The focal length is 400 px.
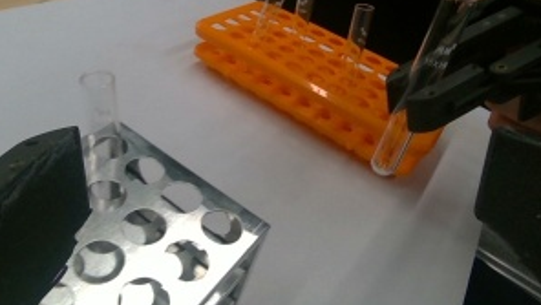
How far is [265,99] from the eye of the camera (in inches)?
14.80

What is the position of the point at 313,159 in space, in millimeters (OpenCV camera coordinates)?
(36, 6, 347)

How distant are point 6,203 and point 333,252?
0.24 m

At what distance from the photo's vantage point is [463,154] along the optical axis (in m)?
0.41

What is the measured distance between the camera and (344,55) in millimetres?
406

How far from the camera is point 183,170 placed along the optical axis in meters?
0.20

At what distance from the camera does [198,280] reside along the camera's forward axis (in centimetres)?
15.6

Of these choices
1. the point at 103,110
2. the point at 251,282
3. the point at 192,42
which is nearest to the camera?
the point at 103,110

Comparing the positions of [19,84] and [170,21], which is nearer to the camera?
[19,84]

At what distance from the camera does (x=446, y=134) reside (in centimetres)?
43.2

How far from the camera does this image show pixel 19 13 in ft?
1.31

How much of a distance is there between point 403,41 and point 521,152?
1.05 m

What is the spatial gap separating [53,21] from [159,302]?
1.252 feet

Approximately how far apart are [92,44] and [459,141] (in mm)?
394

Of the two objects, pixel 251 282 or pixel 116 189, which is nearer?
pixel 116 189

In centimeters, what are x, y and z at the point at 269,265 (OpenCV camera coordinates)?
(-0.1, 7.2, 25.6)

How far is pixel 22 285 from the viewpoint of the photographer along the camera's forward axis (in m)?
0.07

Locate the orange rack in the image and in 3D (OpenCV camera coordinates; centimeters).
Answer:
[291,73], at (1.8, -7.0, 35.2)
